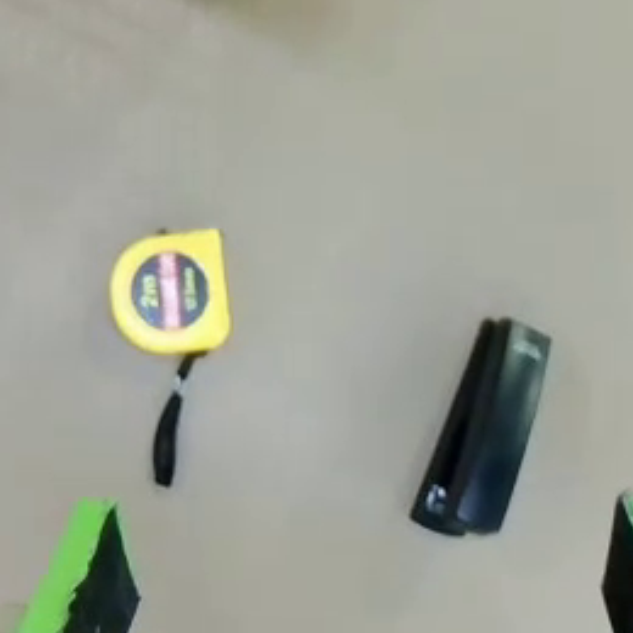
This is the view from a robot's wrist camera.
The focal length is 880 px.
| range the round yellow tape measure at pixel (169, 278) to the black stapler at pixel (466, 490) (centimeters) | 17.9 |
| required jaw opening for the round yellow tape measure at pixel (169, 278) (centimeters) | 5.6 |
| the black stapler at pixel (466, 490) maximum length (centimeters) | 11.6 |
| camera depth of the round yellow tape measure at pixel (169, 278) (centimeters) | 42.6 |
